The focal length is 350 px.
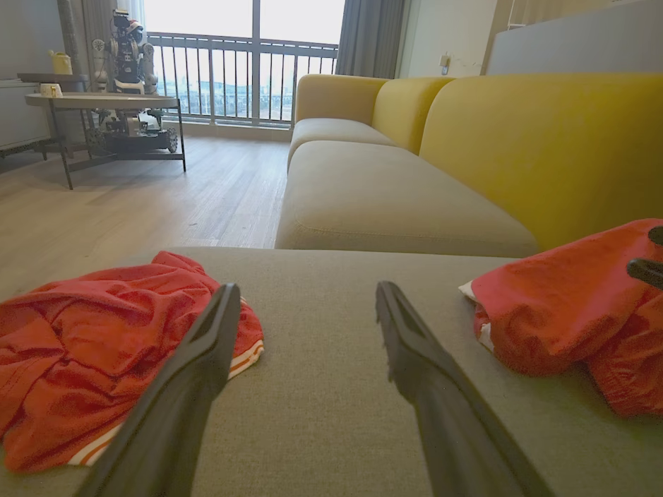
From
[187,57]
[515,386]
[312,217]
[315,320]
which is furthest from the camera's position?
[187,57]

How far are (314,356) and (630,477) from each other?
0.766ft

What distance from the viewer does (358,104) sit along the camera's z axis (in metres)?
2.441

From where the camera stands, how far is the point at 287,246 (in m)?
0.723

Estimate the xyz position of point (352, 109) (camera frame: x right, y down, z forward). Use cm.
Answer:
(14.7, -99.0, 245.8)

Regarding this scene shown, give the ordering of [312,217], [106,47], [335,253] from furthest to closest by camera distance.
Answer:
[106,47] > [312,217] > [335,253]

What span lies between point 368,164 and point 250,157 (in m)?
1.575

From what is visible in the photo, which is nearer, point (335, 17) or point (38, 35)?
point (38, 35)

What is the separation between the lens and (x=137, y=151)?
7.346 ft

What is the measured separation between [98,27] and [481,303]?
3406 mm

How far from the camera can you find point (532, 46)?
4.383 feet

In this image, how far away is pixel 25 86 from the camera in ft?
5.686

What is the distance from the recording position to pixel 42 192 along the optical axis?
153.1cm

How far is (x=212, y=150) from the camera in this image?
2.596 metres

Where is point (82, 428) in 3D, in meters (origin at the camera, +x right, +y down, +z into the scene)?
(-0.162, 0.118, 0.214)

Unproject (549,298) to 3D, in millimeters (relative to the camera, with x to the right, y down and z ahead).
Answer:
(186, 43, 311)

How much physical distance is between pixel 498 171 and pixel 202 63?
3017 millimetres

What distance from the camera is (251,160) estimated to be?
94.85 inches

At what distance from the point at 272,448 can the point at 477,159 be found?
1047mm

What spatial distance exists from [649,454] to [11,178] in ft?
7.974

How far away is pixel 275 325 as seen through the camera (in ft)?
1.108

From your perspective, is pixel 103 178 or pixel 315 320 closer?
pixel 315 320

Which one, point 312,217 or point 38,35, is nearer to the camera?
point 312,217
